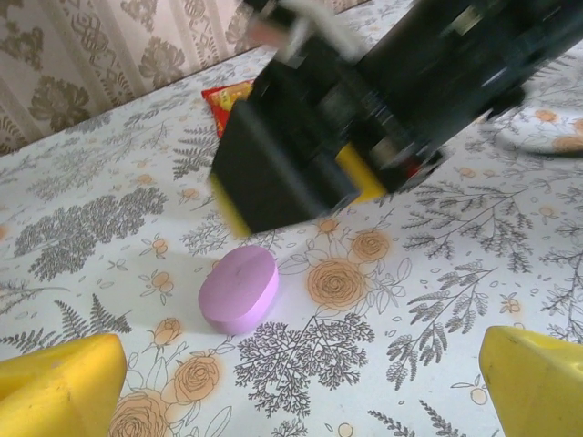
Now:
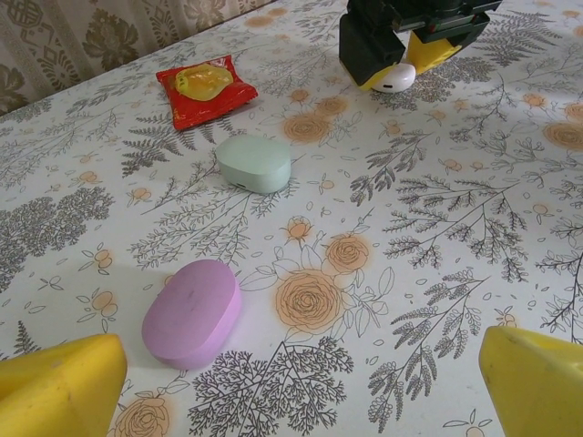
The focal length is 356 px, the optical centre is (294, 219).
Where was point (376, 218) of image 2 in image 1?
[396, 217]
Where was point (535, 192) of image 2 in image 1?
[542, 197]
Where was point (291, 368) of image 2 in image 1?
[320, 337]
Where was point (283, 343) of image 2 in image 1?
[314, 317]
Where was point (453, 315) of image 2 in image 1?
[462, 298]
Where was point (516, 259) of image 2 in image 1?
[521, 254]
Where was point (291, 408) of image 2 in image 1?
[320, 368]
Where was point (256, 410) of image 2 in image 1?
[291, 369]
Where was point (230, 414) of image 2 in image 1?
[269, 371]
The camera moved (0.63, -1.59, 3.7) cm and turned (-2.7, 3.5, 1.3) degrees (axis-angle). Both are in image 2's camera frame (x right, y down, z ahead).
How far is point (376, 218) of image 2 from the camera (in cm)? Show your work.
Same point in image 1: (396, 217)
Lens distortion: small
With the camera's turn undone = (396, 217) rotated by (2.7, -3.5, -1.3) degrees = (373, 198)
Parallax in y = 198 − 218 = -20 px
Pixels from centre = 198 − 219 = -21 px
Depth = (focal length × move down − pixels from centre × move ahead) ÷ parallax = (356 × (-1.59) − (-21) × 3.7) ÷ (-20) = (-566.04 − (-77.7)) ÷ (-20) = -488.34 ÷ (-20) = 24.4 cm
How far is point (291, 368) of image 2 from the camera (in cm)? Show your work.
Same point in image 1: (320, 337)
Lens distortion: small
With the camera's turn undone = (320, 337) rotated by (2.7, -3.5, -1.3) degrees = (300, 318)
Parallax in y = 318 − 368 = -50 px
Pixels from centre = 318 − 219 = 99 px
Depth = (focal length × move down − pixels from centre × move ahead) ÷ parallax = (356 × (-1.59) − 99 × 3.7) ÷ (-50) = (-566.04 − 366.3) ÷ (-50) = -932.34 ÷ (-50) = 18.6 cm
